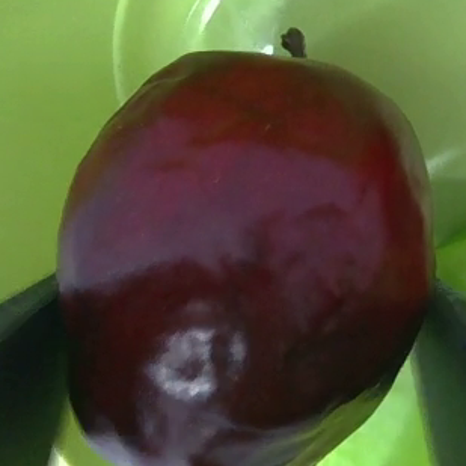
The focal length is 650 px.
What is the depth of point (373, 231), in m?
0.10
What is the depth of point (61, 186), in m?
0.16
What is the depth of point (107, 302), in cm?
10.1
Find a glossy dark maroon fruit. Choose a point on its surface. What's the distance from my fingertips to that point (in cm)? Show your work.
Where the fingertips would meet: pixel (246, 282), depth: about 14.8 cm
Glossy dark maroon fruit: pixel (236, 201), depth: about 9.9 cm
Ahead = object depth - fingertip depth = 9.9 - 14.8 = -4.9 cm
Right of the fingertips: about 0.1 cm
Down from the fingertips: about -2.0 cm
Distance = sqrt(ahead^2 + right^2 + down^2) = sqrt((-4.9)^2 + 0.1^2 + (-2.0)^2) = 5.3 cm
